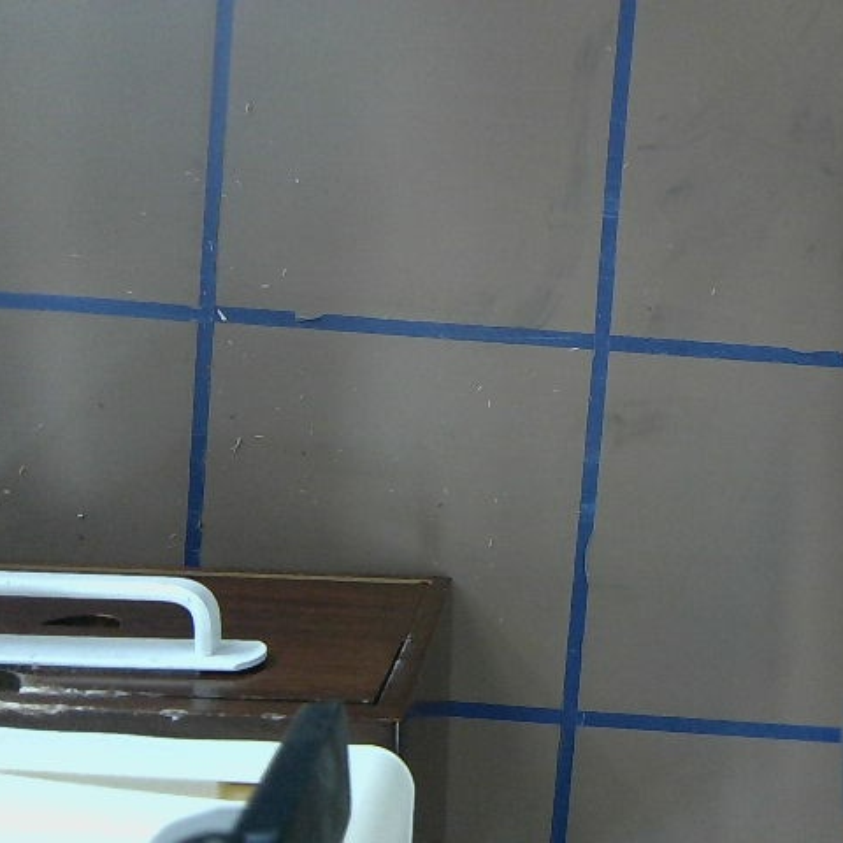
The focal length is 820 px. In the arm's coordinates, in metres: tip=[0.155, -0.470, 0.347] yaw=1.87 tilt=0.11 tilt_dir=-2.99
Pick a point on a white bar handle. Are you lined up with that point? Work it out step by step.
White bar handle: pixel (144, 654)
Going straight down, the gripper lands at: (545, 517)
Error right in the image: about -0.192 m
Error up in the image: about -0.044 m
Image right, in the arm's axes = (cos(yaw), sin(yaw)) = (cos(1.87), sin(1.87)) = (-0.295, 0.956)
Image up, in the arm's axes = (-sin(yaw), cos(yaw)) = (-0.956, -0.295)
Move = error right * image right + error up * image up = -0.192 * (-0.295, 0.956) + (-0.044) * (-0.956, -0.295) = (0.099, -0.171) m
Goal = tip + move = (0.155, -0.470) + (0.099, -0.171) = (0.254, -0.641) m
Distance to move = sqrt(0.099^2 + (-0.171)^2) = 0.198 m
Lined up (within 0.02 m)? 0.198 >= 0.02, so no
